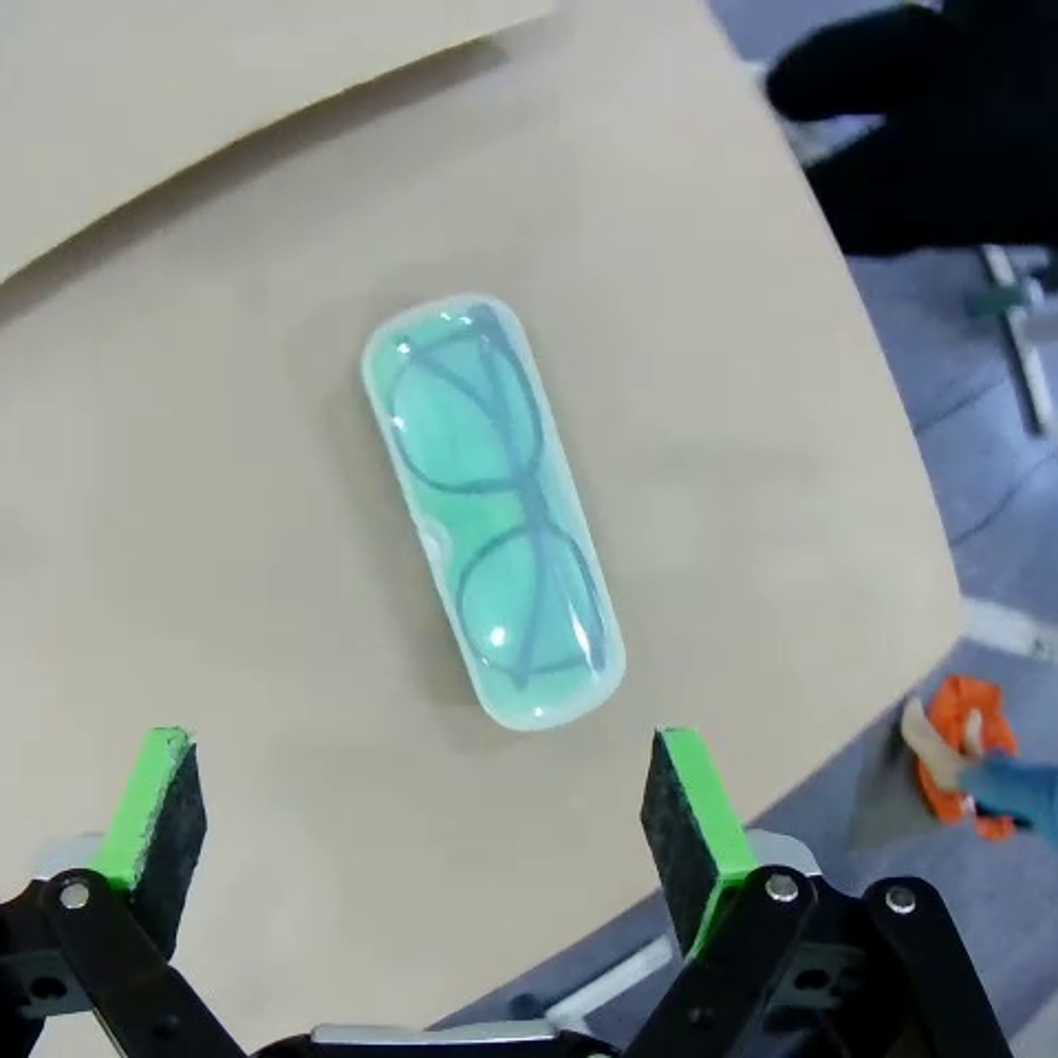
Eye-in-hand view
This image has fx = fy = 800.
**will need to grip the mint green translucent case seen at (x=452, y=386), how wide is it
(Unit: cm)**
5.7

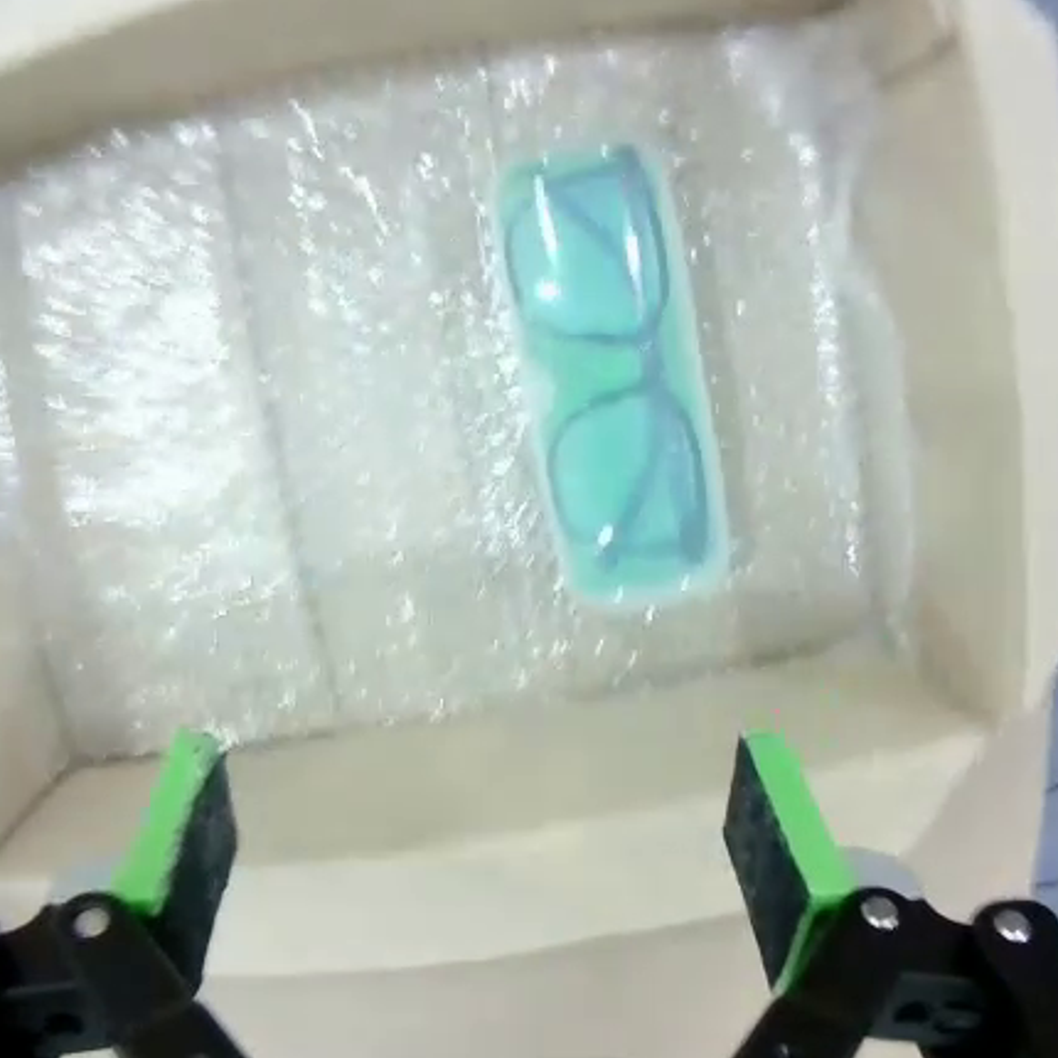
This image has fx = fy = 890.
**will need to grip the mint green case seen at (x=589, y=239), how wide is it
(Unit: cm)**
5.6

